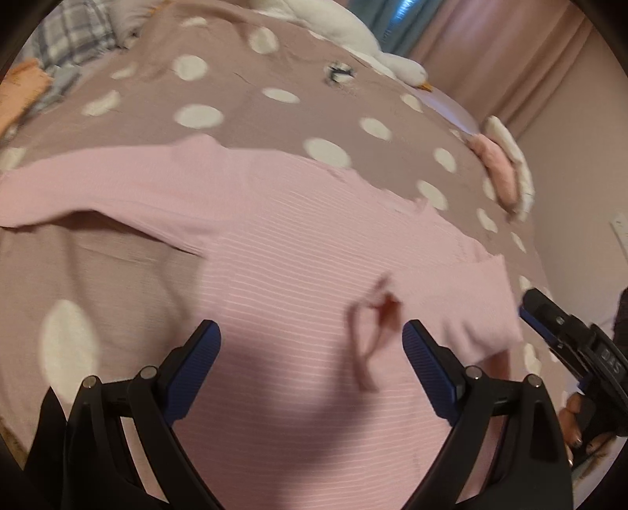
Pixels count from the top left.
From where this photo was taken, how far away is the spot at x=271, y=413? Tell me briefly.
Seen from the camera, the spot at x=271, y=413 lies at a depth of 127 millimeters.
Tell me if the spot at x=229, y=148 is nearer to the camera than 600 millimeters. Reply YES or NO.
YES.
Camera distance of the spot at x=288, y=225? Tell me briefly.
Measured from the camera, the spot at x=288, y=225 is 215 millimeters away.
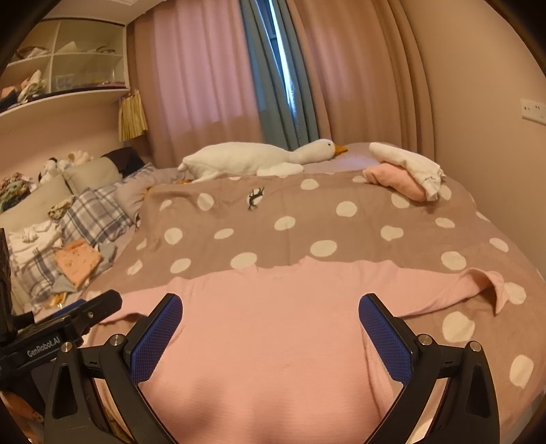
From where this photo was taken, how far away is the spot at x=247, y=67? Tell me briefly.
Seen from the camera, the spot at x=247, y=67 lies at a depth of 1154 millimeters.
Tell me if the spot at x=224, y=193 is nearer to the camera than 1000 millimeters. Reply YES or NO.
YES.
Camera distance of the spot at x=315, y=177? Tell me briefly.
Measured from the camera, the spot at x=315, y=177 is 778 millimeters away.
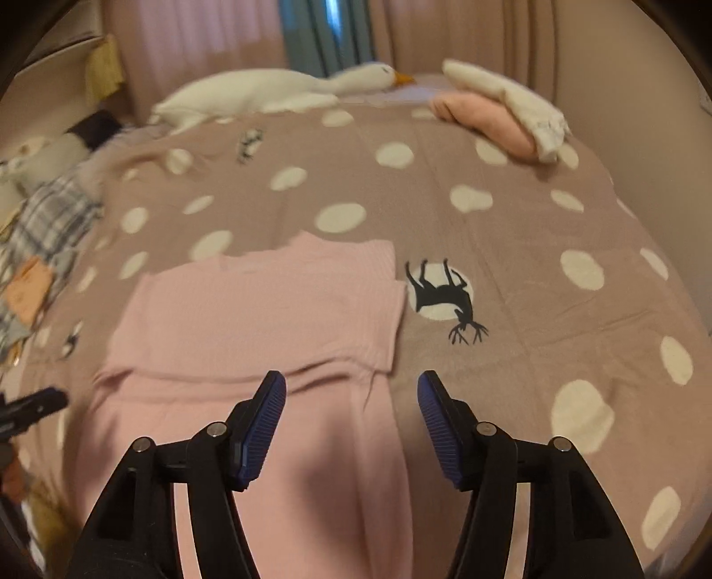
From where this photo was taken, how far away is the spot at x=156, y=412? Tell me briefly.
Seen from the camera, the spot at x=156, y=412 lies at a depth of 203 millimeters.
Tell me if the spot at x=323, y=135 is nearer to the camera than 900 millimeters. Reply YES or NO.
YES.
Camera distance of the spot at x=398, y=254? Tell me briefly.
Measured from the camera, the spot at x=398, y=254 is 301 millimeters away.
